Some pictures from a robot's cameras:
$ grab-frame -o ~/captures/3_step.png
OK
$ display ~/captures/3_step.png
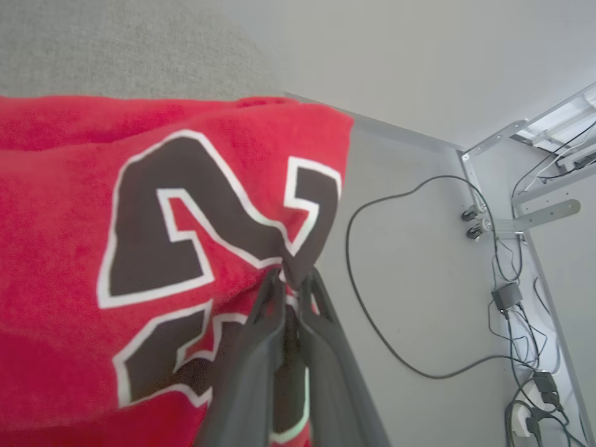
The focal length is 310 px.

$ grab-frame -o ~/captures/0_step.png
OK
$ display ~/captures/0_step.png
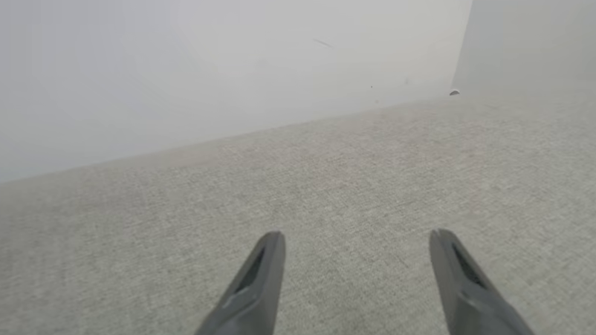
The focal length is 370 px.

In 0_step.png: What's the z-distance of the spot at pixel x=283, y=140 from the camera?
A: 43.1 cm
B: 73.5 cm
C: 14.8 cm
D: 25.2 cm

D

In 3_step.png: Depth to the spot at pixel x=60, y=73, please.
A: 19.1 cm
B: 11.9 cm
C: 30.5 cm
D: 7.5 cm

A

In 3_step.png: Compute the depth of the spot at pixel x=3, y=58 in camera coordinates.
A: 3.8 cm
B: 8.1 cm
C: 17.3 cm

C

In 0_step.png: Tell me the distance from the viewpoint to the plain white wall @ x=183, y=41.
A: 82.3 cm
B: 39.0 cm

B

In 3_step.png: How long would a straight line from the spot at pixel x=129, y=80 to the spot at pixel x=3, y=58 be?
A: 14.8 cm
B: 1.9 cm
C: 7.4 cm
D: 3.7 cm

C

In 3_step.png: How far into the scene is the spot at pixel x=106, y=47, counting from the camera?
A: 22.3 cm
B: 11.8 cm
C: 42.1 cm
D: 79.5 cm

A

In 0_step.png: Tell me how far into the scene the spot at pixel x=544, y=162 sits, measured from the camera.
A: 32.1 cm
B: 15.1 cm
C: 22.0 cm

C

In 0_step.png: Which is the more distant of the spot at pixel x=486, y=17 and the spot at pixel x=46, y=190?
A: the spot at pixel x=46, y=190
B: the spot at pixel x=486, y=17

B

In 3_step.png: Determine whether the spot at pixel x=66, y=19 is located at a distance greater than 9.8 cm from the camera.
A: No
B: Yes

B

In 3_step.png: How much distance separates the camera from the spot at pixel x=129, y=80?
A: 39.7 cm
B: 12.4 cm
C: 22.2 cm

C

